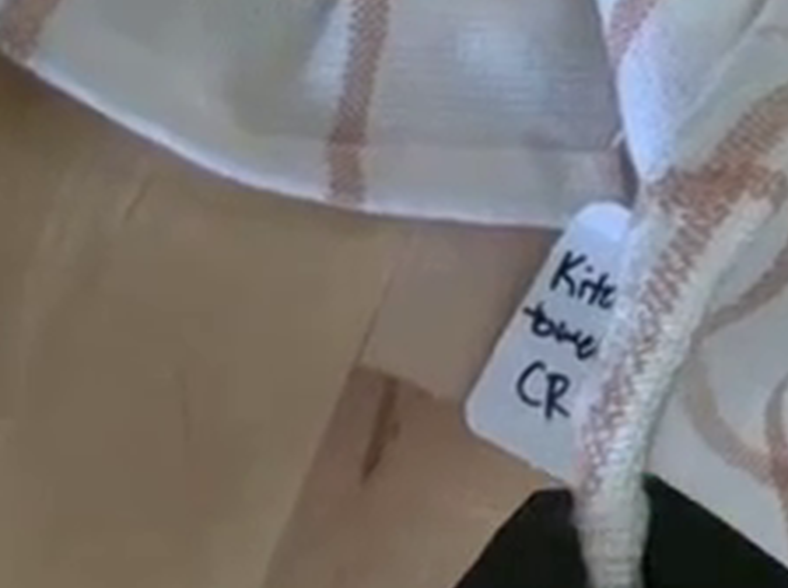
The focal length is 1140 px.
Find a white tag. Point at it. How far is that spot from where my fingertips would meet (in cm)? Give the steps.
Where the fingertips would meet: pixel (608, 528), depth ≈ 11.0 cm
White tag: pixel (537, 383), depth ≈ 21.0 cm
Ahead = object depth − fingertip depth = 21.0 − 11.0 = 10.0 cm
Right of the fingertips ≈ -0.4 cm
Down from the fingertips ≈ -0.9 cm
Straight-line distance = √(ahead² + right² + down²) = √(10.0² + (-0.4)² + (-0.9)²) = 10.0 cm
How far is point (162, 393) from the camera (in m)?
0.190
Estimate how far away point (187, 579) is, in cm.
18.8
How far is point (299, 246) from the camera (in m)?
0.199
